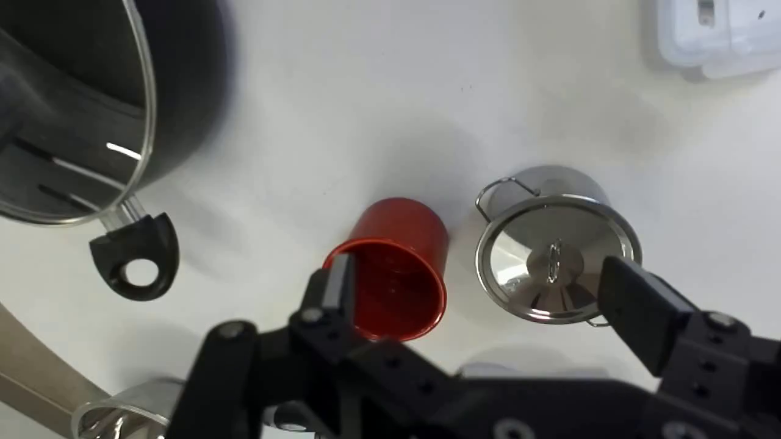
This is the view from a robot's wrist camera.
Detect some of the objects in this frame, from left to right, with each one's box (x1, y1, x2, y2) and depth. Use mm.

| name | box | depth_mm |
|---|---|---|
| large black pot | [0, 0, 227, 301] | 397 |
| small stainless steel pot | [71, 379, 183, 439] | 515 |
| red cup | [323, 198, 448, 341] | 298 |
| small stainless steel pot | [475, 166, 642, 326] | 288 |
| clear plastic container | [657, 0, 781, 78] | 233 |

